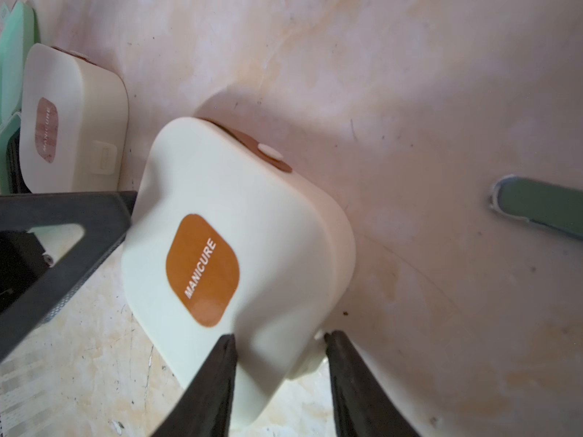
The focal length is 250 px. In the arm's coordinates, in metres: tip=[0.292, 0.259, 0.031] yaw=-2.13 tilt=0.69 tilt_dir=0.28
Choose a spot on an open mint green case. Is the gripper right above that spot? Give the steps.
Open mint green case: at (8, 76)
Going straight down, the gripper lands at: (279, 355)
Error right in the image ≈ -0.366 m
Error up in the image ≈ 0.193 m
Image right, in the arm's axes = (cos(yaw), sin(yaw)) = (cos(-2.13), sin(-2.13)) = (-0.531, -0.848)
Image up, in the arm's axes = (-sin(yaw), cos(yaw)) = (0.848, -0.531)
Move = error right * image right + error up * image up = -0.366 * (-0.531, -0.848) + 0.193 * (0.848, -0.531) = (0.358, 0.208) m
Target = tip + move = (0.292, 0.259) + (0.358, 0.208) = (0.650, 0.467) m
Distance to move = sqrt(0.358^2 + 0.208^2) = 0.414 m
Lined up (within 0.02 m)? 0.414 >= 0.02, so no
